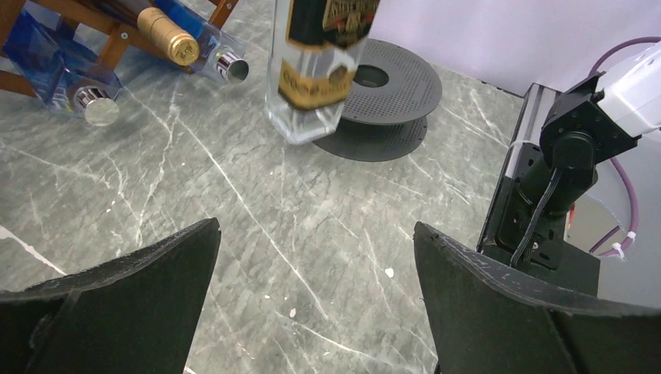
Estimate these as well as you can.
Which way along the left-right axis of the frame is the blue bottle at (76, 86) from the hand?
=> left
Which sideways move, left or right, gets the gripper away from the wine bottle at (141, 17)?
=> right
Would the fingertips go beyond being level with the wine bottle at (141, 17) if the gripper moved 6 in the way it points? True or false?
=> false
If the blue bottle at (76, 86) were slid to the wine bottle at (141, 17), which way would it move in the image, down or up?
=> up
